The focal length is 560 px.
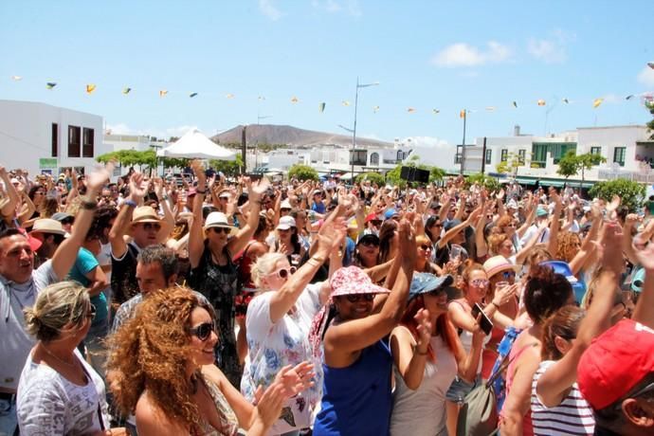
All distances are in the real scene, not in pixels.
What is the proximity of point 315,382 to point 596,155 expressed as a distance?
52.3 m

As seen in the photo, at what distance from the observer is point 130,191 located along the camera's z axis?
16.1 feet

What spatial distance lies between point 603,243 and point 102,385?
2.36 m

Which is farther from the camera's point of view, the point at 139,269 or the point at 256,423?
the point at 139,269

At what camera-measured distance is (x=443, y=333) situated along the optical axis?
3236 mm

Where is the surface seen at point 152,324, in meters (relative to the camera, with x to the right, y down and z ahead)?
(-0.70, 0.43, 2.23)

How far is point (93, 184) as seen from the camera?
3.90 meters

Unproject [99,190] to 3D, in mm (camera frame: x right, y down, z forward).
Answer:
(-1557, -191, 3824)

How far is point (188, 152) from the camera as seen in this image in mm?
14078

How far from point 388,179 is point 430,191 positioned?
130ft

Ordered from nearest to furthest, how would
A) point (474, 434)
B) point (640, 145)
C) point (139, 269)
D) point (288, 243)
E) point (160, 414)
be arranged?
point (160, 414), point (474, 434), point (139, 269), point (288, 243), point (640, 145)

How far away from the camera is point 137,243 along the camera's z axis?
4.68 meters

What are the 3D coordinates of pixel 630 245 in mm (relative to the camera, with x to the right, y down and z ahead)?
(1621, 149, 2986)

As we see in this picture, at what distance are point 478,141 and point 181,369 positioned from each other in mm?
71808

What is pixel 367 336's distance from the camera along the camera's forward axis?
255 centimetres

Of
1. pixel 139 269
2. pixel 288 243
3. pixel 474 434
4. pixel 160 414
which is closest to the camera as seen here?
pixel 160 414

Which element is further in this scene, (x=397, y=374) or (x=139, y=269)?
(x=139, y=269)

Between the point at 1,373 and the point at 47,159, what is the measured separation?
38349mm

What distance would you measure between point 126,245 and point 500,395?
3044 millimetres

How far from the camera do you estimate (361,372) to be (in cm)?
275

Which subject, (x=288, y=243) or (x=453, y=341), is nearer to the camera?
(x=453, y=341)

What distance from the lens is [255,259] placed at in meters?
4.97

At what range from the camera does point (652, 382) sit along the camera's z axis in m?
1.69
